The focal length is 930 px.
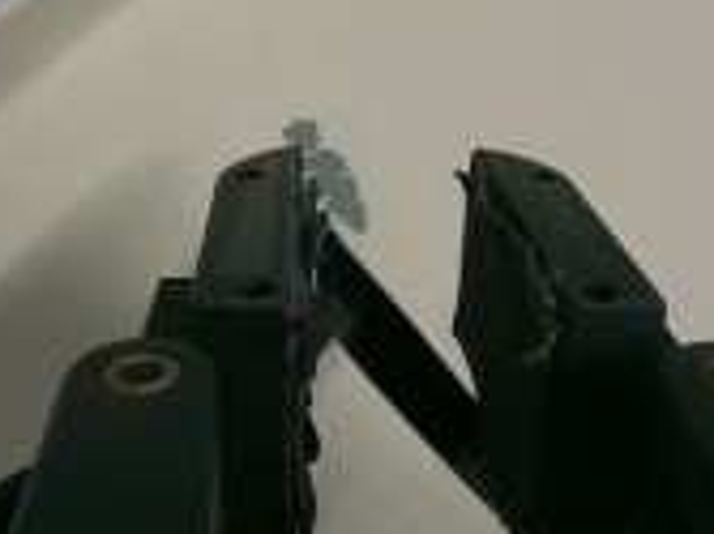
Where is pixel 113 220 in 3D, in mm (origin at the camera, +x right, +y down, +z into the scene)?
(-32, -6, 120)

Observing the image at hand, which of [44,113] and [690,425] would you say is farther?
[44,113]

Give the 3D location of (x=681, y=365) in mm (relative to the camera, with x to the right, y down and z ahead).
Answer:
(25, 8, 75)

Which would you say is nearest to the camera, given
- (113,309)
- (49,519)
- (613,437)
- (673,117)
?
(49,519)

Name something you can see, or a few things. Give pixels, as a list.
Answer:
- dark spoon handle [399, 348]

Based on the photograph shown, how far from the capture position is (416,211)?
0.145 m

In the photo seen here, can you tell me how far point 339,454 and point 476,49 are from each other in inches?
3.18

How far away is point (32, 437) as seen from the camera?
10.5 cm

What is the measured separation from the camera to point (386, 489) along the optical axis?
0.409 feet

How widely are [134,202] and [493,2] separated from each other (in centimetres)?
8.6

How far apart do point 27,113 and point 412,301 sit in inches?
2.38

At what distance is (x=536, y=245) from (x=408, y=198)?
2.46 inches

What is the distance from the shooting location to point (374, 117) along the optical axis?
149mm

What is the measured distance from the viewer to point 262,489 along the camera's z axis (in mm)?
76

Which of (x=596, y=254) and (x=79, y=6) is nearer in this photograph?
(x=596, y=254)

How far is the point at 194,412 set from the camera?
0.067 m

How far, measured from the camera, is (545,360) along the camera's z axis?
0.254 feet

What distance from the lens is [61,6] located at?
0.401 feet
